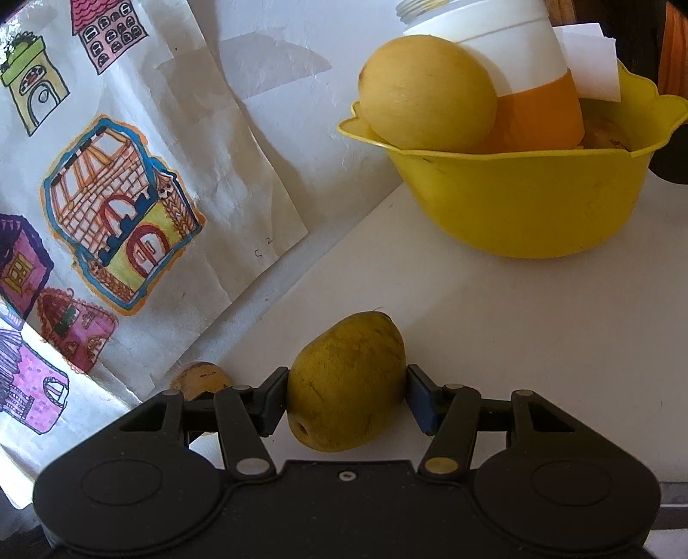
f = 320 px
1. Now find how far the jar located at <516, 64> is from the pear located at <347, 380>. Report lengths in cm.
15.5cm
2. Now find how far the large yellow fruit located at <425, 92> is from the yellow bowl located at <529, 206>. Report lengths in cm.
6.7cm
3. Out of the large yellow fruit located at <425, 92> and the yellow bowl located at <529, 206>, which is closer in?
The large yellow fruit.
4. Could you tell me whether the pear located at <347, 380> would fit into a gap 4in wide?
Yes.
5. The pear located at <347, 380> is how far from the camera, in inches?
I'd say 4.4in.
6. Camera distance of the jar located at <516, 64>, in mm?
The depth is 102mm.
